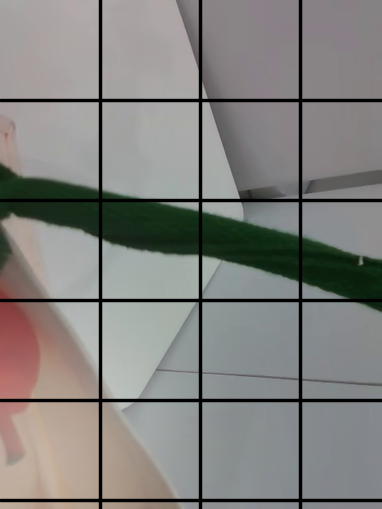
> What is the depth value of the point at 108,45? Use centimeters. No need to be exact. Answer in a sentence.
The point at 108,45 sits about 49 cm away.
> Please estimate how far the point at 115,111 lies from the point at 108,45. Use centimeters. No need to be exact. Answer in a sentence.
It comes to 7 cm.
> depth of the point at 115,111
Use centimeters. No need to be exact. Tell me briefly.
49 cm.
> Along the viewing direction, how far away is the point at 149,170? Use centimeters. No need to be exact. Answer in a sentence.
The camera is 54 cm from the point at 149,170.
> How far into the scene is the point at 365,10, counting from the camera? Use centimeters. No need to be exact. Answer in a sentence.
It's about 57 cm away.
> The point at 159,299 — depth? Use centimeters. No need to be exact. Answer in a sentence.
That's 54 cm.
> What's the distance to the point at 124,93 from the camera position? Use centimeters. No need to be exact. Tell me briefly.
Roughly 51 cm.
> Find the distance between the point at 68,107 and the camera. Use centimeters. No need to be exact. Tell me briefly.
About 43 cm.
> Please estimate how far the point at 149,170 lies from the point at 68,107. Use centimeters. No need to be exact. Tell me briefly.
About 13 cm.
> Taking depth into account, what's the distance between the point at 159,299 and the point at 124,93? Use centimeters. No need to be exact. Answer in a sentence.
That's roughly 22 cm.
